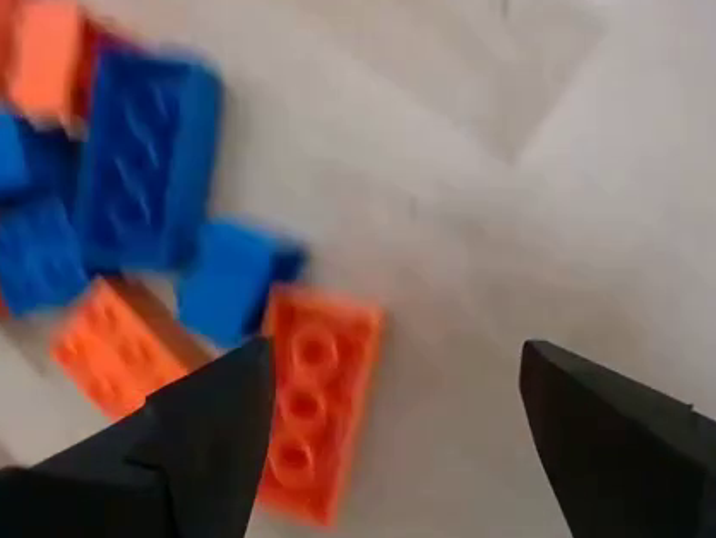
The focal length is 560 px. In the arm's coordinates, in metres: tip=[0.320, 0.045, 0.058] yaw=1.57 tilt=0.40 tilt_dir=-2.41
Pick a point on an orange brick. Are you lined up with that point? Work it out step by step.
Orange brick: at (310, 400)
Going straight down, the gripper lands at: (448, 307)
Gap right in the image: about -0.036 m
Gap up in the image: about -0.025 m
Image right, in the arm's axes = (cos(yaw), sin(yaw)) = (cos(1.57), sin(1.57)) = (0.001, 1.000)
Image up, in the arm's axes = (-sin(yaw), cos(yaw)) = (-1.000, 0.001)
Move = gap right * image right + gap up * image up = -0.036 * (0.001, 1.000) + (-0.025) * (-1.000, 0.001) = (0.025, -0.036) m
Goal = tip + move = (0.320, 0.045) + (0.025, -0.036) = (0.345, 0.009) m
Length of the move = sqrt(0.025^2 + (-0.036)^2) = 0.044 m
Lined up (within 0.02 m)? 0.044 >= 0.02, so no
